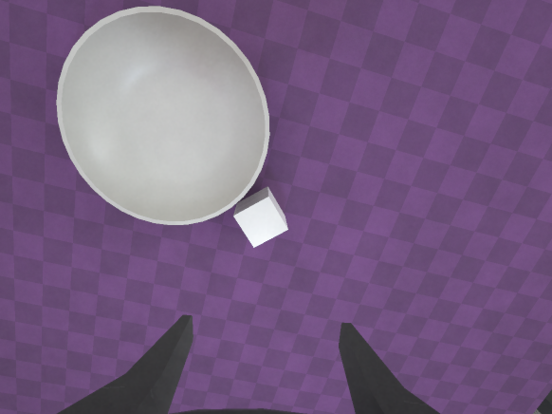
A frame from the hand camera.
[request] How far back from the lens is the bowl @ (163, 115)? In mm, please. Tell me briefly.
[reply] Roughly 199 millimeters.
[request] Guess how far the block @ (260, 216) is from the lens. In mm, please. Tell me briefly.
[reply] It's about 202 millimeters away.
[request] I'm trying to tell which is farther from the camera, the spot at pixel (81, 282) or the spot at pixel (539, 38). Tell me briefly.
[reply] It's the spot at pixel (81, 282).
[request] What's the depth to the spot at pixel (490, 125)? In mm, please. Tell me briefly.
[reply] The depth is 220 millimeters.
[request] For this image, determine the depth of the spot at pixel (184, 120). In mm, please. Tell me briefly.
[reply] Estimated at 201 millimeters.
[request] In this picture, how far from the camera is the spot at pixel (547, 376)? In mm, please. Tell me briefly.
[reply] The depth is 314 millimeters.
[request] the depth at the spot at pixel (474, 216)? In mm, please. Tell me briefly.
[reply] Maybe 245 millimeters.
